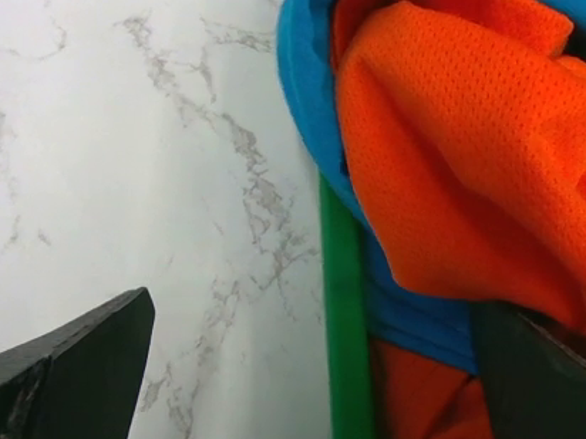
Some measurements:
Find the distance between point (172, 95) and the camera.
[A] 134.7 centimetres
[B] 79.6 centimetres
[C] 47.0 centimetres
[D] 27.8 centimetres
D
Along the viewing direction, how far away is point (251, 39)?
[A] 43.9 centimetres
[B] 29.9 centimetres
B
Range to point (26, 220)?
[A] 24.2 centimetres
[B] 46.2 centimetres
A
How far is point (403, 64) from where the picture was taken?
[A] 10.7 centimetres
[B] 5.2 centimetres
A
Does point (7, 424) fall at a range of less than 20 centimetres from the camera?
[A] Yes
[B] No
A
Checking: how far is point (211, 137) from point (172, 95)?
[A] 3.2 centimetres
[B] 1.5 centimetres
A
